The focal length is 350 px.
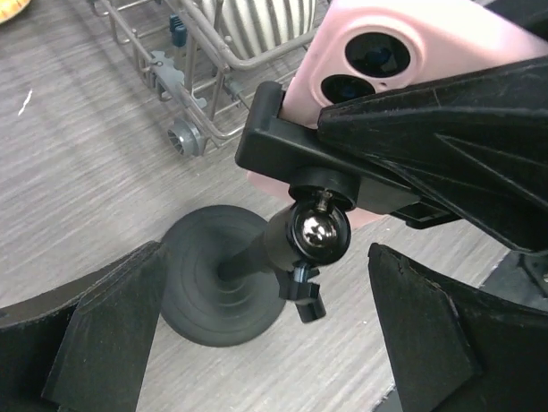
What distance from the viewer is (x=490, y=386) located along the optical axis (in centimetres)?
6.9

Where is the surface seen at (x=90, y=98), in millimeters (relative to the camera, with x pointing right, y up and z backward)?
(-154, 91, -294)

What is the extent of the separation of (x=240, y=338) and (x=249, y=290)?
0.036 m

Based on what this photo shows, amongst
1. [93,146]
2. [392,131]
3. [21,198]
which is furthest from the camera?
[93,146]

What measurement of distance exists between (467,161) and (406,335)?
0.183 feet

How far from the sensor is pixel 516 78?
0.075m

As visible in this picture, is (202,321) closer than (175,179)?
Yes

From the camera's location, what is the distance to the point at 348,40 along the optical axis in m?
0.086

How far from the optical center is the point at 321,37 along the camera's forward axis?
0.089 metres

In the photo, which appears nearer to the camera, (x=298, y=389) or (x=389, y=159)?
(x=389, y=159)

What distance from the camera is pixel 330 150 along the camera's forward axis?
0.121 meters

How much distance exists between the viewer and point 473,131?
0.088 meters

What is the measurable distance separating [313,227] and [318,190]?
0.014 m

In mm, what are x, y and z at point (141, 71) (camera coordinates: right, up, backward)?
(-110, 111, -290)

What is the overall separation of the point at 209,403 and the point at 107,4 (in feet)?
0.946

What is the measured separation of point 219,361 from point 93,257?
0.406 feet

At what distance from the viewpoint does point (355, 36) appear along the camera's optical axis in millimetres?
84

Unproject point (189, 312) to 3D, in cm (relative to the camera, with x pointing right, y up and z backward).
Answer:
(-6.2, -7.8, -25.8)

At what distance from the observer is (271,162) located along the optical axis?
0.130 metres

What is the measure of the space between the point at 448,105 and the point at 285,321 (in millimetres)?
242

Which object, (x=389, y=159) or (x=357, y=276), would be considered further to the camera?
(x=357, y=276)

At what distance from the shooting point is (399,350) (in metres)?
0.115

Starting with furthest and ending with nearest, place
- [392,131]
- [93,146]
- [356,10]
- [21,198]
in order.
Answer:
[93,146] → [21,198] → [392,131] → [356,10]
